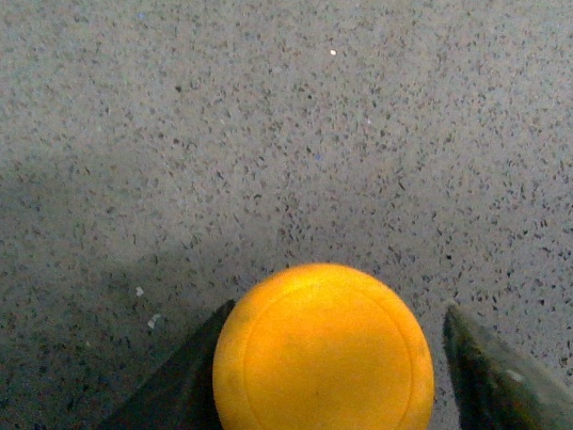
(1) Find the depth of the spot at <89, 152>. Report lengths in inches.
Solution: 6.5
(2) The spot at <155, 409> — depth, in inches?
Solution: 2.6
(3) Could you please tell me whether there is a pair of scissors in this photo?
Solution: No, there are no scissors in view.
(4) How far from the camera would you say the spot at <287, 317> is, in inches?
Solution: 3.0
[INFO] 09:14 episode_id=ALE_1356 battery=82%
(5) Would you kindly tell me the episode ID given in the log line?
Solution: The episode ID is ALE_1356.
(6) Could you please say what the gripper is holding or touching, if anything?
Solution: It isn't clear whether the gripper is touching anything, but a round, yellow-orange object lies between the dark, blurred shapes near the bottom edge.
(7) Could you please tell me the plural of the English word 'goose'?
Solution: Geese
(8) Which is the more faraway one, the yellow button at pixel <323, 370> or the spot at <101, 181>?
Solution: spot at <101, 181>
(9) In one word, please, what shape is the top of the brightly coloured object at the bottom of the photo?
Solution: Round
